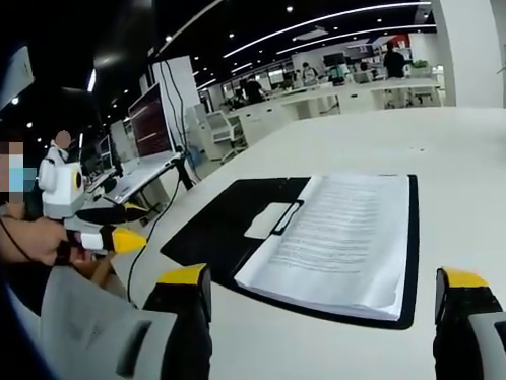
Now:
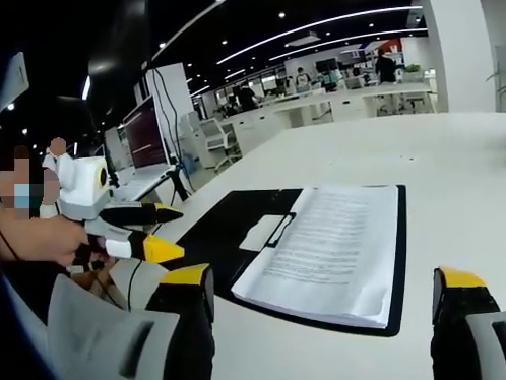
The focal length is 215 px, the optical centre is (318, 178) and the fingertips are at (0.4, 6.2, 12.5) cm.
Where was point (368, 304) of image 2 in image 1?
[380, 294]
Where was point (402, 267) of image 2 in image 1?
[415, 256]
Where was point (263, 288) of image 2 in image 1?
[268, 276]
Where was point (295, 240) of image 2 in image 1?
[303, 227]
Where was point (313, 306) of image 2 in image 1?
[322, 296]
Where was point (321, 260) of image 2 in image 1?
[331, 248]
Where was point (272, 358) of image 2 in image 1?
[276, 351]
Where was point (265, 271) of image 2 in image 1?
[271, 259]
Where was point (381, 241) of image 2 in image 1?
[393, 229]
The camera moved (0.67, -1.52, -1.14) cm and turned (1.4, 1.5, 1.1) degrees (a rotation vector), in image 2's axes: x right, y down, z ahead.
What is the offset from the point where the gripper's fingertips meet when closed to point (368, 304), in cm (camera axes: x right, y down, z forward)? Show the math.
Match in image 1: (380, 294)
Lens distortion: too large to triangulate
Depth ≈ 20.2 cm
Right of the camera ≈ 5.5 cm
Down from the camera ≈ 13.9 cm
Offset = (right, down, depth) - fingertips = (5.5, 13.9, 20.2) - (0.4, 6.2, 12.5) = (5.1, 7.7, 7.7) cm
Between the fingers? no
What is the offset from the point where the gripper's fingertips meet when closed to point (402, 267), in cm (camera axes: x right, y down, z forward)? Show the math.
Match in image 1: (415, 256)
Lens distortion: too large to triangulate
Depth ≈ 25.5 cm
Right of the camera ≈ 11.4 cm
Down from the camera ≈ 12.0 cm
Offset = (right, down, depth) - fingertips = (11.4, 12.0, 25.5) - (0.4, 6.2, 12.5) = (11.0, 5.8, 13.0) cm
Between the fingers? no
